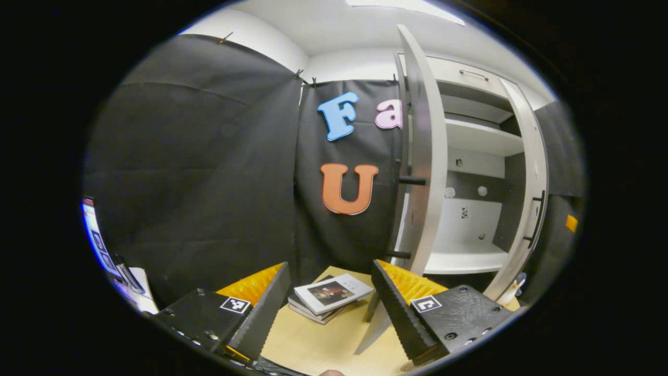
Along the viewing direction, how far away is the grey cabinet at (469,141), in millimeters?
The camera is 399 millimeters from the grey cabinet at (469,141).
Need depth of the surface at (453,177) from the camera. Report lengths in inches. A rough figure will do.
Its depth is about 21 inches.
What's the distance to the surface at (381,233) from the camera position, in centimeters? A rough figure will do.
I'd estimate 89 centimeters.
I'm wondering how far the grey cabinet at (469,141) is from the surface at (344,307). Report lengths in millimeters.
I get 831 millimeters.
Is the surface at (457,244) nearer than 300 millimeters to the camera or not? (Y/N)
N
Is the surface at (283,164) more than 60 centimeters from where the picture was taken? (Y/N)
Y
